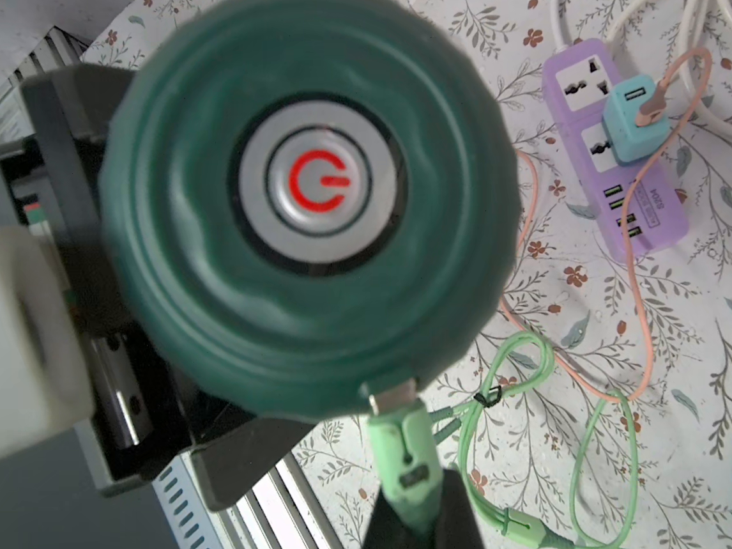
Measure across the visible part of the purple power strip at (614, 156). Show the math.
Actual size ≈ 15.8 cm
Edge pixels: (567, 49), (655, 249)
Apparent size = √((655 - 567)² + (249 - 49)²) = 219 px
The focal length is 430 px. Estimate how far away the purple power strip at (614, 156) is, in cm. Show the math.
Distance = focal length · actual size / apparent size = 430 · 15.8 / 219 = 31.0 cm
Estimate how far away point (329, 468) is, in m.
0.366
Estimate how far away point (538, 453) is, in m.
0.327
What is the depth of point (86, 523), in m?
0.421
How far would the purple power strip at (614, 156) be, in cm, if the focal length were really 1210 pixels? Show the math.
Distance = focal length · actual size / apparent size = 1210 · 15.8 / 219 = 87.3 cm
